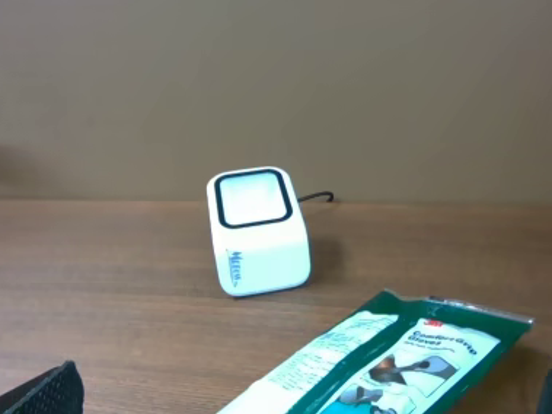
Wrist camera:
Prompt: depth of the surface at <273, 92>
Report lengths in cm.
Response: 60.6 centimeters

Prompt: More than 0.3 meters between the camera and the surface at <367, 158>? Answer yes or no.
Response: yes

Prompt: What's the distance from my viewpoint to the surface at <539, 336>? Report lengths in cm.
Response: 36.2 centimeters

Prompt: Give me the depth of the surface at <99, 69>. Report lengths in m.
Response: 0.652 meters

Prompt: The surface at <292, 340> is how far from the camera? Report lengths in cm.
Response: 39.4 centimeters

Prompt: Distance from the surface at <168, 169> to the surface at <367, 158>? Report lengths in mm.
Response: 285 millimeters

